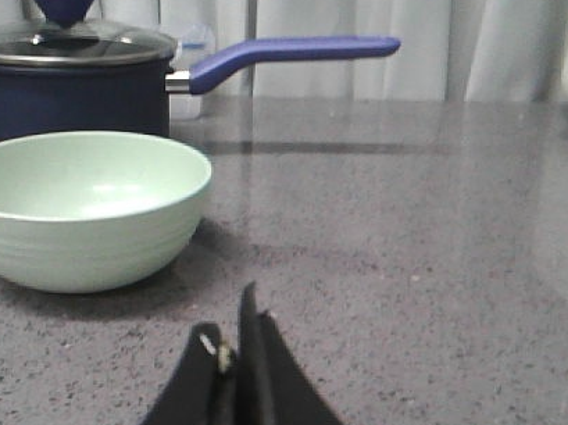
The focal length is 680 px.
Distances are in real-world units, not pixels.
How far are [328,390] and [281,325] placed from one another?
0.05m

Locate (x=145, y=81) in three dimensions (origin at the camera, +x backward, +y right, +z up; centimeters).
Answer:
(-47.2, -9.8, 9.3)

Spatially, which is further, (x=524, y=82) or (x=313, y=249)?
(x=524, y=82)

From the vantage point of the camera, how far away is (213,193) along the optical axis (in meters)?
0.47

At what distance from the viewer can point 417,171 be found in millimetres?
531

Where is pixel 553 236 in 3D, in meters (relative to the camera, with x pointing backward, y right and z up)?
(-0.426, 0.161, -0.014)

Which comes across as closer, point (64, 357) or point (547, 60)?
point (64, 357)

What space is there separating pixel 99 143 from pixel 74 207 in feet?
0.13

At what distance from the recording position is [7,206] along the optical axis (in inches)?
14.28

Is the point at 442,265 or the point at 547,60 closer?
the point at 442,265

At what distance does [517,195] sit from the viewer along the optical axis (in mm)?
490

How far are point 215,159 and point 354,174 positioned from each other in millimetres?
112

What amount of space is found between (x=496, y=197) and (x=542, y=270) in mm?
110

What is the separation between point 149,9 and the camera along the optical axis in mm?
716

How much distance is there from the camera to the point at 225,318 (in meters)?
0.32

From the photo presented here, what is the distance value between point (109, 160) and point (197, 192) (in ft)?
0.34

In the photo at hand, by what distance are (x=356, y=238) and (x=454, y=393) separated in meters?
0.15

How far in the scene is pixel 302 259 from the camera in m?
0.38

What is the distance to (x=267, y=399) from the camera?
88 mm

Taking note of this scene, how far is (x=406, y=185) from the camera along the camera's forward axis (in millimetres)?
500

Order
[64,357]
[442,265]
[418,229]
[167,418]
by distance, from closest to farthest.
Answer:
[167,418] → [64,357] → [442,265] → [418,229]

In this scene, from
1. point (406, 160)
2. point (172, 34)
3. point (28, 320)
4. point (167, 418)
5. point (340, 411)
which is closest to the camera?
point (167, 418)

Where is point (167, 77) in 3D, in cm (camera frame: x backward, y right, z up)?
(-49.8, -8.7, 10.1)
